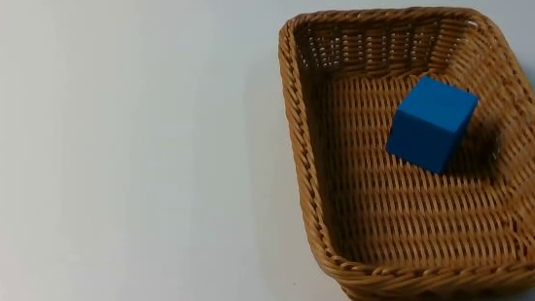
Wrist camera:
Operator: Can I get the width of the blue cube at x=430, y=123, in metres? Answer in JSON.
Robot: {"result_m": 0.054}
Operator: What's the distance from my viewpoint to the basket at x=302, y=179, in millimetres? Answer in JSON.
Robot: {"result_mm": 439}
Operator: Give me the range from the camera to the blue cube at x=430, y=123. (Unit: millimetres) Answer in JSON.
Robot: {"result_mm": 473}
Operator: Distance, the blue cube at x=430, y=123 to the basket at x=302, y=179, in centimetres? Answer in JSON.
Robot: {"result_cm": 11.9}
